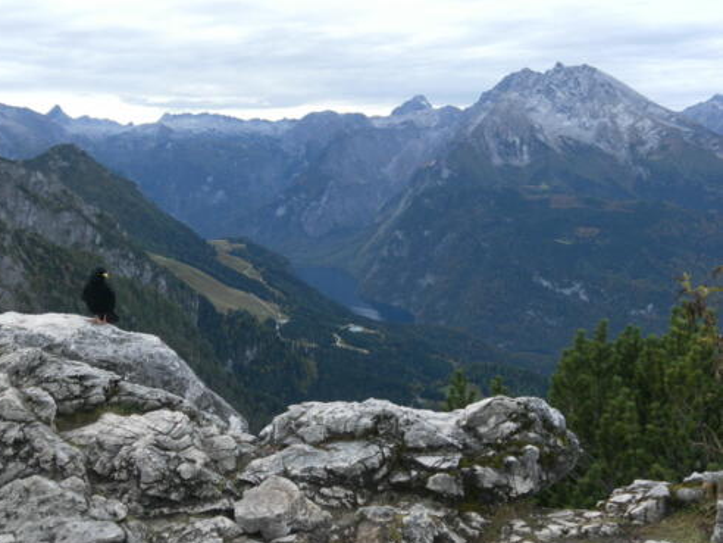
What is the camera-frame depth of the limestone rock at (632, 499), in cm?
405.0
